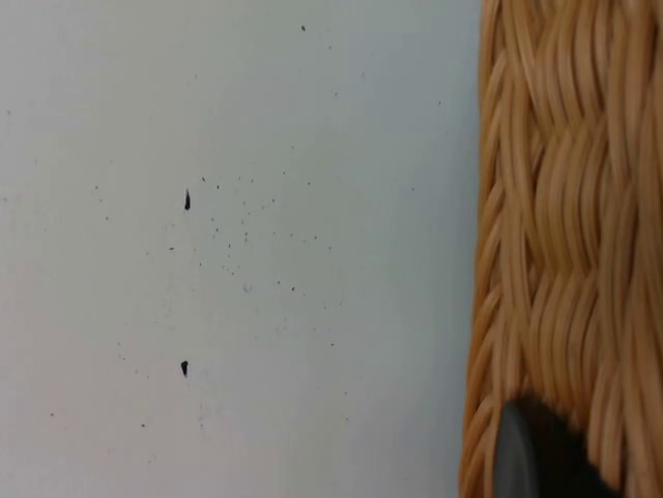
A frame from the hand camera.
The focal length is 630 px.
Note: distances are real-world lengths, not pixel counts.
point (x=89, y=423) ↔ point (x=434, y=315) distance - 14.0 centimeters
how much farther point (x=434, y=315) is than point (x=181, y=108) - 5.2 centimeters
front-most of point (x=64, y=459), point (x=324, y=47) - point (x=64, y=459)
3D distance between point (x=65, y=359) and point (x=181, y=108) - 9.1 centimeters
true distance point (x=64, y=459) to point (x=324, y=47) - 16.7 centimeters
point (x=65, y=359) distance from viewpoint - 20.0 centimeters
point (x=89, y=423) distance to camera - 20.5 centimeters
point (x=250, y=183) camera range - 22.5 centimeters
